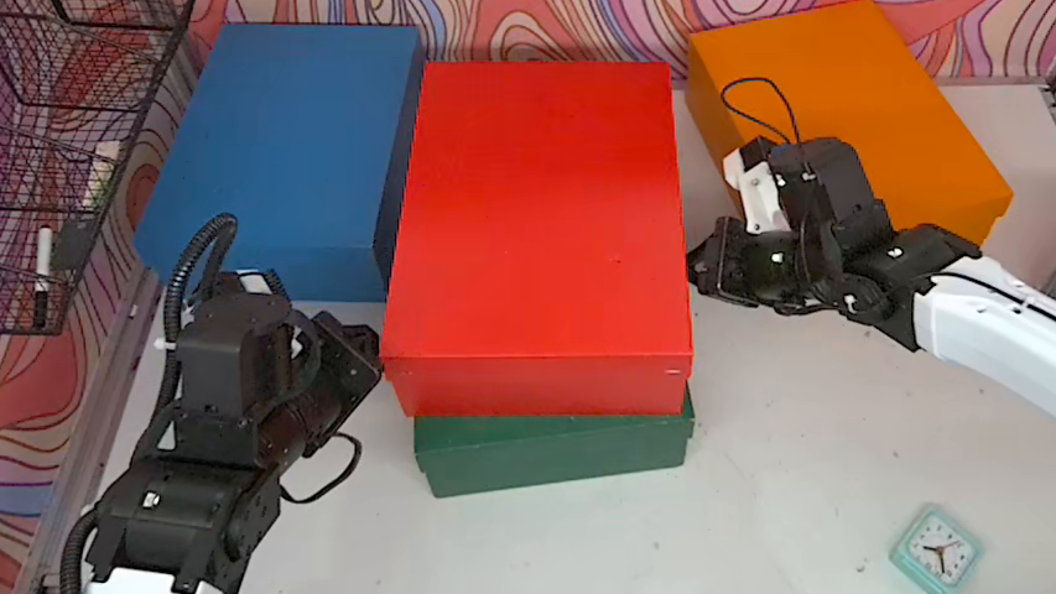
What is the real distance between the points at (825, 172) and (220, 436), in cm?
43.7
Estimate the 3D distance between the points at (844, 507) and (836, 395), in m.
0.118
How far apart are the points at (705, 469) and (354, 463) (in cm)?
38.2
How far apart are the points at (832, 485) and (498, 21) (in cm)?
68.8
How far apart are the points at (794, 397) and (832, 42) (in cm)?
44.6
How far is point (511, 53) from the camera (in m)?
1.232
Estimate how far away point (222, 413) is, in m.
0.539
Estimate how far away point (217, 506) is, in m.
0.499
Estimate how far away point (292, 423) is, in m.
0.599
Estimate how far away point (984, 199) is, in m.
0.984
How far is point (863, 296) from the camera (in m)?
0.623
